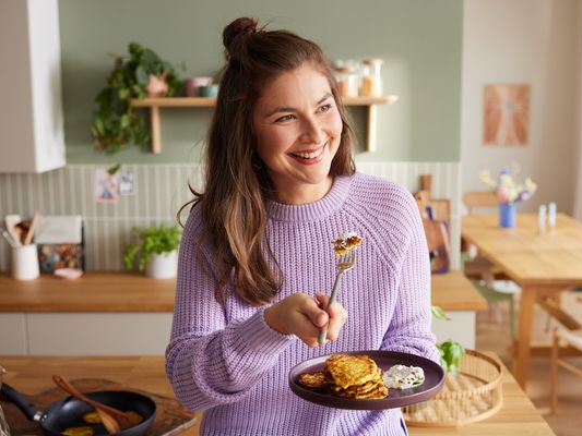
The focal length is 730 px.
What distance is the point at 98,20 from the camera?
3169 millimetres

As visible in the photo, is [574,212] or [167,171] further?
[574,212]

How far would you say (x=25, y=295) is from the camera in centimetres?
294

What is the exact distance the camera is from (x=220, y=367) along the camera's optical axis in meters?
1.20

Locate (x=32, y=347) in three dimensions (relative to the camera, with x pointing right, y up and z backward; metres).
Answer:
(-1.04, -0.52, -2.92)

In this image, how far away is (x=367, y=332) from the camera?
53.6 inches

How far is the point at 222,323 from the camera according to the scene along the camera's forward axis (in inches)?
52.6

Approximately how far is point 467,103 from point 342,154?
18.0ft

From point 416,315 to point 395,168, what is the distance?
1.91 m

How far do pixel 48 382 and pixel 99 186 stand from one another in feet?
5.24

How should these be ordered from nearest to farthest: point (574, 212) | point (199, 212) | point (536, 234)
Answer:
point (199, 212), point (536, 234), point (574, 212)

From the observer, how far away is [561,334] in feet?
11.6

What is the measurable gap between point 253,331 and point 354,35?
7.25 ft

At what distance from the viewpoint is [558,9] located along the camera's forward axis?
644 centimetres

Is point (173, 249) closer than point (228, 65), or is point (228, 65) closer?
point (228, 65)

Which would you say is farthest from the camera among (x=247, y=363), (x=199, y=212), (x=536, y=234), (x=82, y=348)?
(x=536, y=234)

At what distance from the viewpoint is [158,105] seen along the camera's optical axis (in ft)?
10.1

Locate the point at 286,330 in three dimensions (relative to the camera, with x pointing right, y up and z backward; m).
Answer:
(-0.01, -0.18, -1.13)

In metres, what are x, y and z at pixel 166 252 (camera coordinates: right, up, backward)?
(-0.54, -0.15, -3.16)

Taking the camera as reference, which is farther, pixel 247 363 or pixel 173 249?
pixel 173 249

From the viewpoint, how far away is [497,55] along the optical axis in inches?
258

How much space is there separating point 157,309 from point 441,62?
158 centimetres

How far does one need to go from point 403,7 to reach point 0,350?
2186 mm
